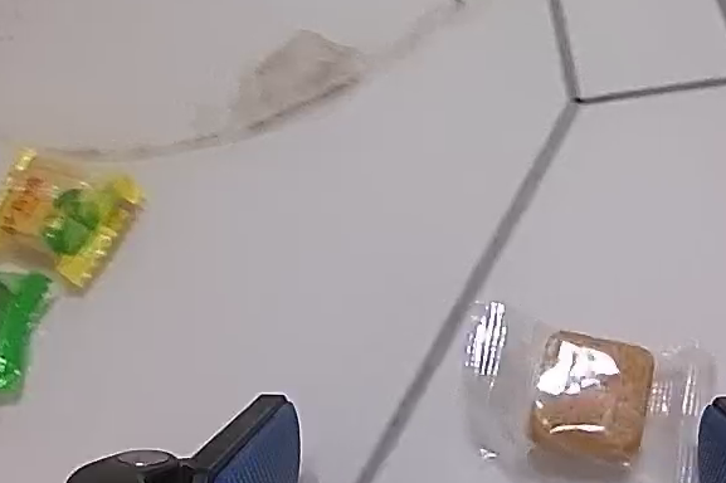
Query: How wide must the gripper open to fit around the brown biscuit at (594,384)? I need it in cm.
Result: 2.0 cm
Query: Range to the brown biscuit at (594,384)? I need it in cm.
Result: 16.3 cm
